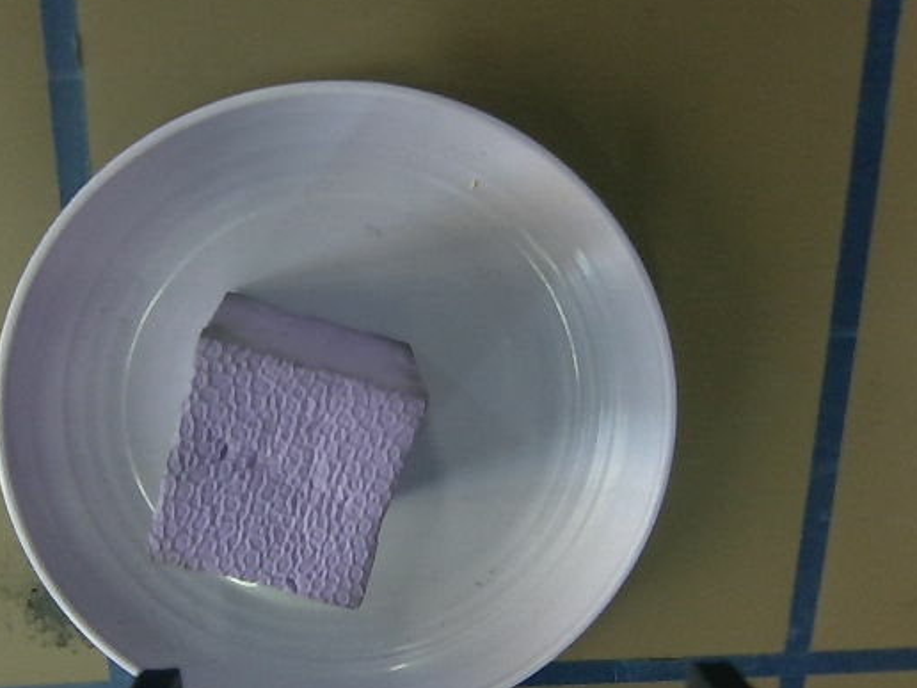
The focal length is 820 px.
Real-world size check: the lavender plate located at (555, 280) or the purple block located at (290, 473), which is smaller?

purple block

To bring the lavender plate located at (555, 280) to the purple block located at (290, 473), is the motion to the right or to the left in the image?

left

Relative to where the lavender plate located at (555, 280) is in the frame, is the purple block located at (290, 473) up or down?

down

